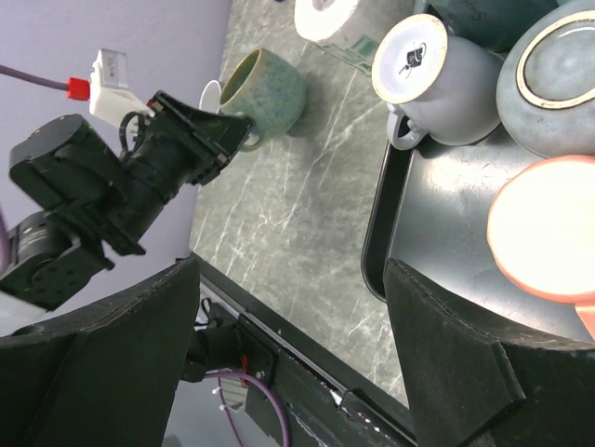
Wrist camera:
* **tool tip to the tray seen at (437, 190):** 24cm
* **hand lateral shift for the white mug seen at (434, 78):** right 9cm
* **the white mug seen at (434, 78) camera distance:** 25cm
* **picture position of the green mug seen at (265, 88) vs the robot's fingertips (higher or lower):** higher
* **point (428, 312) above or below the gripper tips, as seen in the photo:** below
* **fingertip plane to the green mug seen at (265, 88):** 33cm
